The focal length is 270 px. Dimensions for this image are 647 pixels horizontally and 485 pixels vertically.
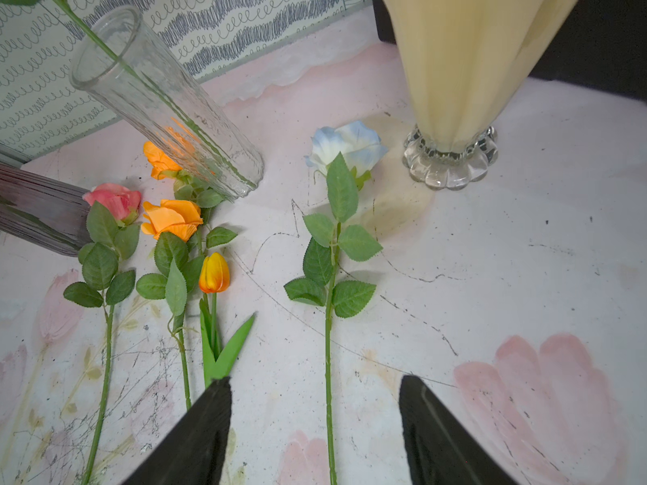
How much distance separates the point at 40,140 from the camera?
1.922ft

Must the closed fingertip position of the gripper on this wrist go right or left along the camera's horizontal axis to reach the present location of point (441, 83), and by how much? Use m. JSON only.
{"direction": "right", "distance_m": 0.079}

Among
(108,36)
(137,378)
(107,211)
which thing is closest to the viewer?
(108,36)

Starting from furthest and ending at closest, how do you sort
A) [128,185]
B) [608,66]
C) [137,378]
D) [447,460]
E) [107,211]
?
[128,185], [107,211], [137,378], [608,66], [447,460]

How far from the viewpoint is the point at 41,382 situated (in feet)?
1.276

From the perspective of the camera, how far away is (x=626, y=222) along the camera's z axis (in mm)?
240

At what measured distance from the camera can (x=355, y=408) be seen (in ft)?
0.855

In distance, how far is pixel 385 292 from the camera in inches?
11.11

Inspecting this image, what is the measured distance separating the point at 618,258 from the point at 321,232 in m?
0.254

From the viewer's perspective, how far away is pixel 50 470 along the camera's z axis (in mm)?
342

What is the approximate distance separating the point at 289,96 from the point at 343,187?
0.221 meters

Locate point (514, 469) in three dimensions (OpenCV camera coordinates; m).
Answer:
(0.146, 0.161, 0.218)

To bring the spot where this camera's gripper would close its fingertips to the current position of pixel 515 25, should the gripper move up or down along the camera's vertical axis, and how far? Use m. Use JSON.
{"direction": "up", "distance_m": 0.143}

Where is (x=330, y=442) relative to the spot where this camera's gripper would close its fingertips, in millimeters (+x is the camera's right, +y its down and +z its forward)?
(9, 122, 157)

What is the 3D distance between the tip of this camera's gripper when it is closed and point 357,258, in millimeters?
174

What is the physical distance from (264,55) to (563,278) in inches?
19.72

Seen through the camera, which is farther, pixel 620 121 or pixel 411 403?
pixel 620 121

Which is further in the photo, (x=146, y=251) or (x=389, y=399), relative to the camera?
(x=146, y=251)

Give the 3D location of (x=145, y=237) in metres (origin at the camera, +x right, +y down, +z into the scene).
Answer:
(-0.275, -0.009, 0.408)

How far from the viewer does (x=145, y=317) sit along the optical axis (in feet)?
1.200

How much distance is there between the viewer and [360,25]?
1.300 ft

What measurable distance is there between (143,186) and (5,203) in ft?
0.526

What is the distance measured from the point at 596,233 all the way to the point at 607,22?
15.7 centimetres

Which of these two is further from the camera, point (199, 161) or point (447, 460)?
point (199, 161)

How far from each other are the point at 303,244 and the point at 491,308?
0.196 meters

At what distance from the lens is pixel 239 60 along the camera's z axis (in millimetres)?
477

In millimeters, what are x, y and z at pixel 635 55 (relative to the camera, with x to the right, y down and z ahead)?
(255, -143, 231)
